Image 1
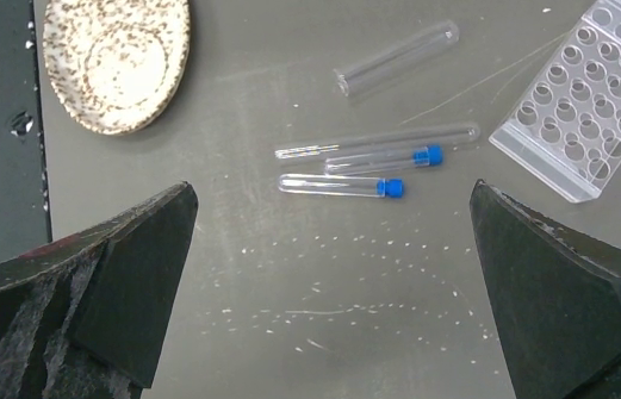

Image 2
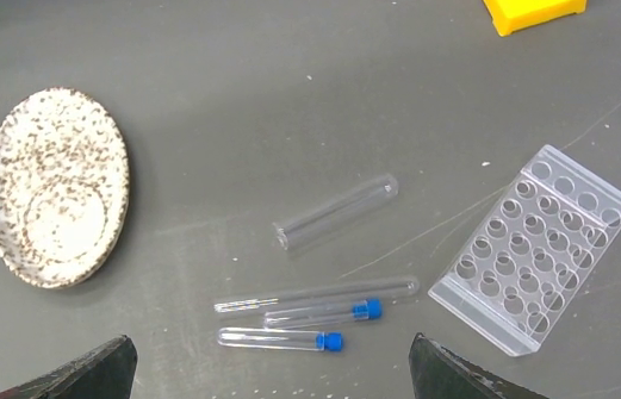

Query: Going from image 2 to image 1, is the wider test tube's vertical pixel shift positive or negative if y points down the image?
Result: negative
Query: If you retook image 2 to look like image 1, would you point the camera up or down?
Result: down
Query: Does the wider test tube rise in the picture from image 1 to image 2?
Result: no
